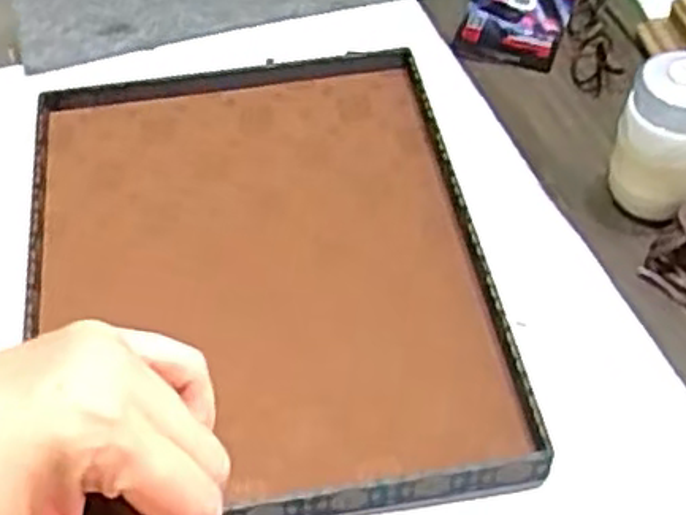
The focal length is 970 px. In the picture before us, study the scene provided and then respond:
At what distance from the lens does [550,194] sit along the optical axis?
0.845 m

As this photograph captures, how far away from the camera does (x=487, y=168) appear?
84.8cm

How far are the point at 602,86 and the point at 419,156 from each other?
22.1cm

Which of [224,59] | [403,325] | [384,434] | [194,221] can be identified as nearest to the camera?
[384,434]

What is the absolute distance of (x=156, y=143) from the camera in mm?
868

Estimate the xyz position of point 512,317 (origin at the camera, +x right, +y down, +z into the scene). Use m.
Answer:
(0.130, 0.046, 0.746)

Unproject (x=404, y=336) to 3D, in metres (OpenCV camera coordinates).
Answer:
(0.045, 0.058, 0.709)

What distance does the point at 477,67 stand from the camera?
0.964 m

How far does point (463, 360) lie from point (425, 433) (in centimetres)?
7.0

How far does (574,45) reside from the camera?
973mm

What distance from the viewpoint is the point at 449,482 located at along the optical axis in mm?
633

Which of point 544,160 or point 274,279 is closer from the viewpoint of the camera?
point 274,279

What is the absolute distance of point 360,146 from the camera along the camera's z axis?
2.855 ft

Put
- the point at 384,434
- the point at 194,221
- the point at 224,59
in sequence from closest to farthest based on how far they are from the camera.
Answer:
the point at 384,434 < the point at 194,221 < the point at 224,59

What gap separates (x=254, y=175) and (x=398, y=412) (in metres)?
0.272

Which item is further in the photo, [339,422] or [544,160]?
[544,160]

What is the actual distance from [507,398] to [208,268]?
255 mm

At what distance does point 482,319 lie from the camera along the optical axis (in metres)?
0.721

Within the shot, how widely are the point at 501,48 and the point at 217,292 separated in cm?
41.9

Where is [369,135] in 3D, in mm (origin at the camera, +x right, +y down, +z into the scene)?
(24, -111, 880)

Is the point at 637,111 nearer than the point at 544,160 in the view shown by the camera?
Yes

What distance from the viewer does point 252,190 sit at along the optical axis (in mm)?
820

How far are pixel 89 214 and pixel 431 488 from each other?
1.231 ft
